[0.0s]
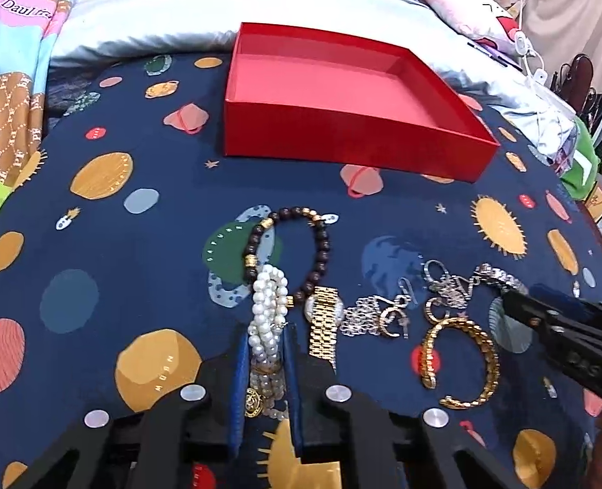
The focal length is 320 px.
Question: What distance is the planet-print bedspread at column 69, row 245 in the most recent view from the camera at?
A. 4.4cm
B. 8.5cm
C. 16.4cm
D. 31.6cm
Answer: C

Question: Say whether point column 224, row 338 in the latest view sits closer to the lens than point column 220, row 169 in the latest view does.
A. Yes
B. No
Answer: A

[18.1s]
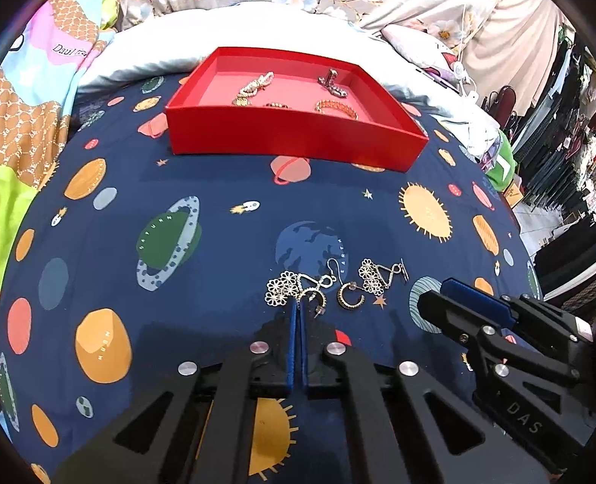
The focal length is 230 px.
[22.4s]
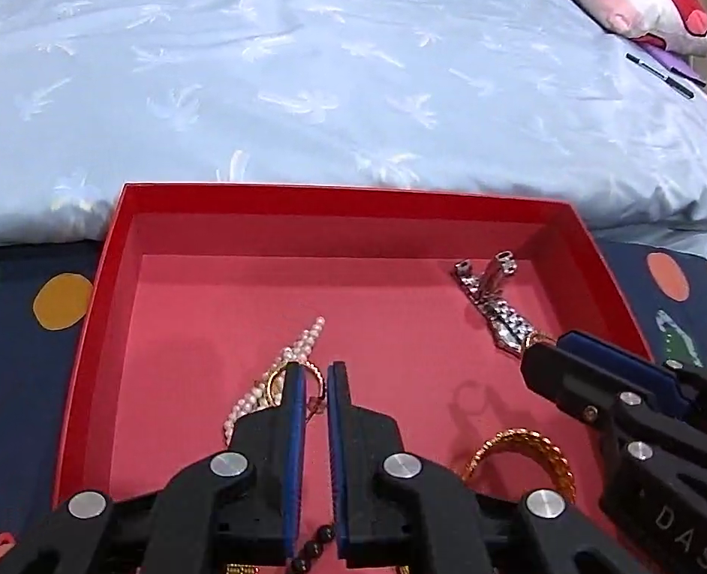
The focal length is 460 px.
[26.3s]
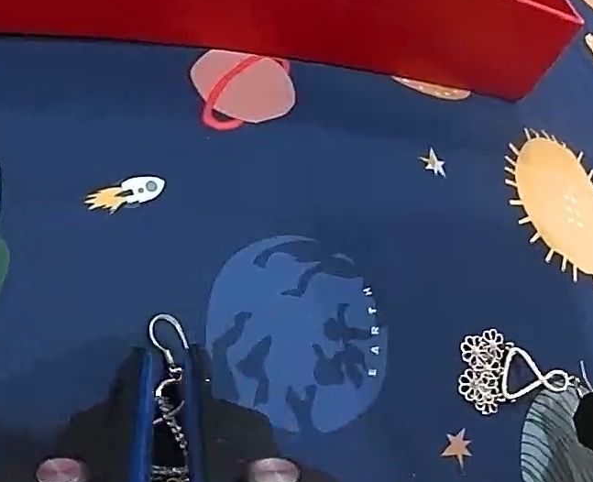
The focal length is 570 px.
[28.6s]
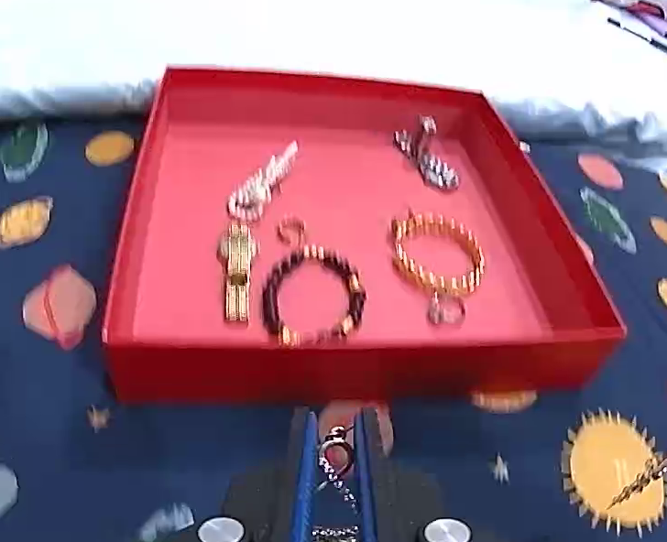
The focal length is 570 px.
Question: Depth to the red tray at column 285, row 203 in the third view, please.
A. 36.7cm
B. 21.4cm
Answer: B

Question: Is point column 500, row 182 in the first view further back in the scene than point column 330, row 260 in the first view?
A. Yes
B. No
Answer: A

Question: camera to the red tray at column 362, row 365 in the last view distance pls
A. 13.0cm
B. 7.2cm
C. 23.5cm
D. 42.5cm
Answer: C

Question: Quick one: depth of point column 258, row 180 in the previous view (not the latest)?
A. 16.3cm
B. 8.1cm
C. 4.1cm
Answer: A

